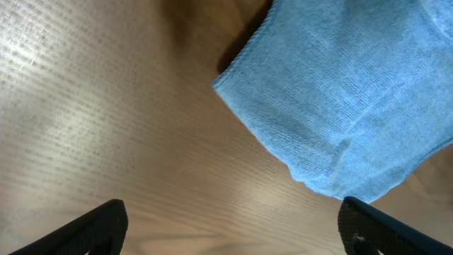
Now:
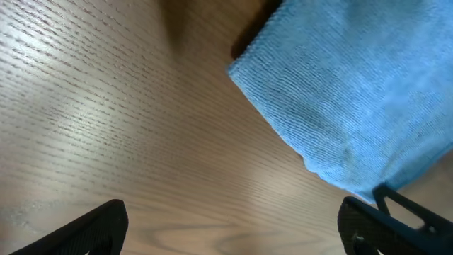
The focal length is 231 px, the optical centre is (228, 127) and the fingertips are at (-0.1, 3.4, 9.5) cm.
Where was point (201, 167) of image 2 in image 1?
[188, 177]
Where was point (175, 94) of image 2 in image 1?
[164, 107]
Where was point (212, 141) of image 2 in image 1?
[200, 152]
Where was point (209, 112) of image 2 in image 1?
[196, 125]
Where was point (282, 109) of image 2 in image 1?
[265, 119]
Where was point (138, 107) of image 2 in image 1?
[128, 118]
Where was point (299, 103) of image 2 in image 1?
[282, 114]
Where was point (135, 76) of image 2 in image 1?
[126, 90]
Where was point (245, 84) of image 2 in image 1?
[230, 97]
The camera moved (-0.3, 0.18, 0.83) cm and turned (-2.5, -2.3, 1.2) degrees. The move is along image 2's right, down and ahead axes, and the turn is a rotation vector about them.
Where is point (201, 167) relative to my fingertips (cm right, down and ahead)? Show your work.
Match in image 1: (188, 177)
Lens distortion: small
Without the rotation = (188, 177) rotated by (2.5, 2.3, -1.2) degrees = (199, 167)
Disparity in x = 199 - 201 = -2 px, too small to triangulate
Depth by eye ≈ 19.6 cm
Right of the camera = (x - centre x) × depth / focal length = (201 - 228) × 19.6 / 231 = -2.3 cm
Down from the camera = (y - centre y) × depth / focal length = (167 - 127) × 19.6 / 231 = 3.4 cm
Offset = (right, down, depth) - fingertips = (-2.3, 3.4, 19.6) - (-0.1, 3.4, 9.5) = (-2.2, 0.0, 10.1) cm
Between the fingers? no
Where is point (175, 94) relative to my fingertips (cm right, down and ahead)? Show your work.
Match in image 1: (164, 107)
Lens distortion: small
Without the rotation = (164, 107) rotated by (2.5, 2.3, -1.2) degrees = (173, 98)
Disparity in y = 98 - 94 = 4 px, too small to triangulate
Depth by eye ≈ 14.8 cm
Right of the camera = (x - centre x) × depth / focal length = (175 - 228) × 14.8 / 231 = -3.4 cm
Down from the camera = (y - centre y) × depth / focal length = (94 - 127) × 14.8 / 231 = -2.1 cm
Offset = (right, down, depth) - fingertips = (-3.4, -2.1, 14.8) - (-0.1, 3.4, 9.5) = (-3.3, -5.5, 5.3) cm
Between the fingers? no
